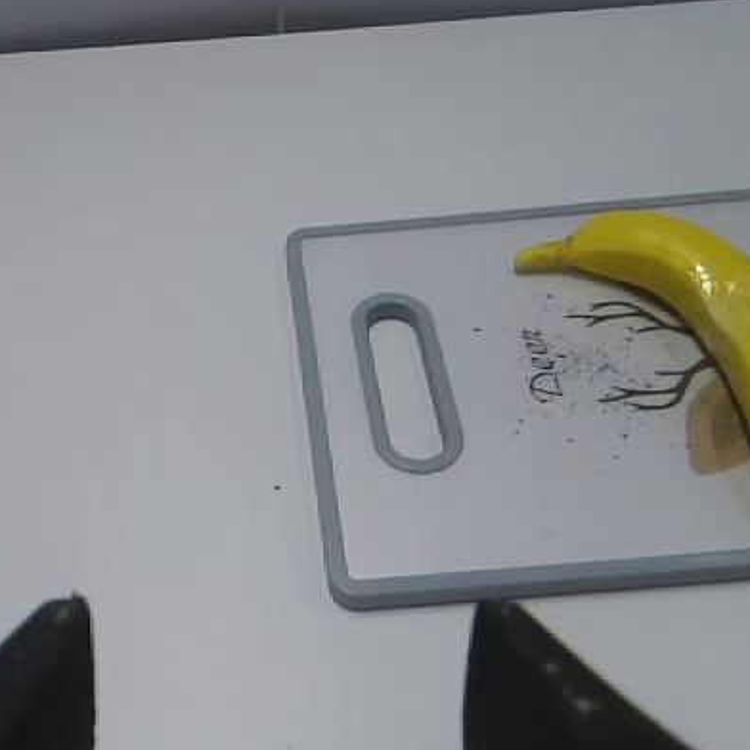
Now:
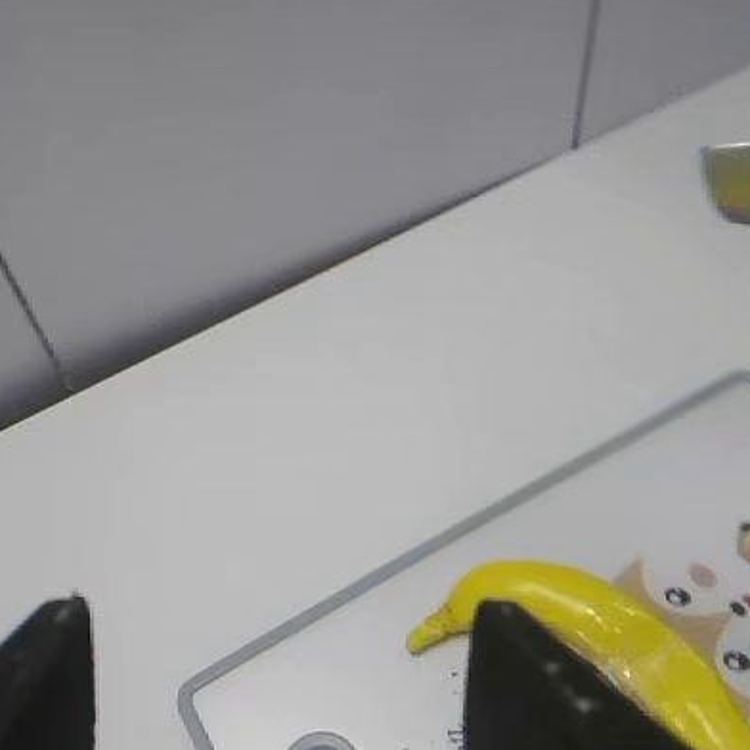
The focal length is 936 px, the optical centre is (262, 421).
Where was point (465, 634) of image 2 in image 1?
[575, 275]
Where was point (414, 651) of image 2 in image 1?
[519, 269]
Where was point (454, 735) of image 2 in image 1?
[527, 335]
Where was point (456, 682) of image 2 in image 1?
[547, 302]
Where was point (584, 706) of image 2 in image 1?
on the gripper
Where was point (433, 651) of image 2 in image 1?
[537, 276]
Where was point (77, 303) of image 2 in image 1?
out of view
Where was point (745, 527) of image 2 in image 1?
out of view
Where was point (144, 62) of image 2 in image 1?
out of view
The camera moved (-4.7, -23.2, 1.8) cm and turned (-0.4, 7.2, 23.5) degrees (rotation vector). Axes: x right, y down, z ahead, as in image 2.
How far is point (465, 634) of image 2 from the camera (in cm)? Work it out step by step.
In image 1: (575, 275)
Lens distortion: small
With the camera's turn undone = (575, 275) rotated by (0.4, -7.2, -23.5) degrees = (370, 186)
Parallax in y = 186 − 634 = -448 px
Pixels from centre = 186 − 421 = -235 px
Depth = (focal length × move down − pixels from centre × move ahead) ÷ parallax = (936 × (-23.2) − (-235) × 1.8) ÷ (-448) = (-21715.2 − (-423)) ÷ (-448) = -21292.2 ÷ (-448) = 47.5 cm
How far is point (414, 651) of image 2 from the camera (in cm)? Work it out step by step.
In image 1: (519, 269)
Lens distortion: small
With the camera's turn undone = (519, 269) rotated by (0.4, -7.2, -23.5) degrees = (319, 201)
Parallax in y = 201 − 651 = -450 px
Pixels from centre = 201 − 421 = -220 px
Depth = (focal length × move down − pixels from centre × move ahead) ÷ parallax = (936 × (-23.2) − (-220) × 1.8) ÷ (-450) = (-21715.2 − (-396)) ÷ (-450) = -21319.2 ÷ (-450) = 47.4 cm
